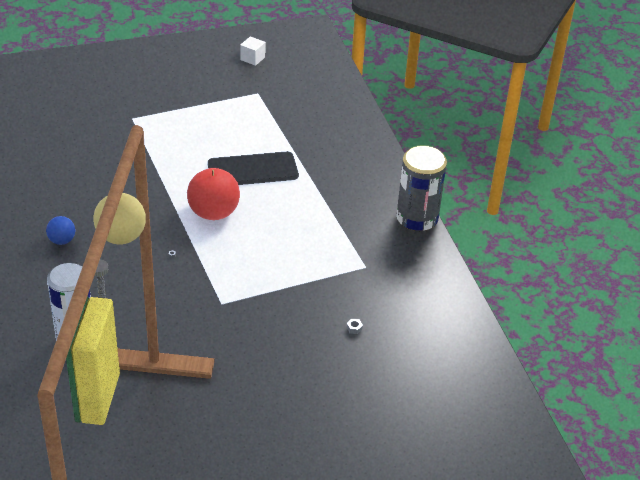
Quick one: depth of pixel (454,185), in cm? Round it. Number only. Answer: 296
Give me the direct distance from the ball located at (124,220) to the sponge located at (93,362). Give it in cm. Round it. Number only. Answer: 21
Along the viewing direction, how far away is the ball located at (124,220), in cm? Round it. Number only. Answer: 130
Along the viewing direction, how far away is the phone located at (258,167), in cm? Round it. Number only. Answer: 196
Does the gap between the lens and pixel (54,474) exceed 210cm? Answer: no
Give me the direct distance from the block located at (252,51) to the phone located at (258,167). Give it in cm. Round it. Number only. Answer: 31
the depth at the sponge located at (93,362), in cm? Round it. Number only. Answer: 115
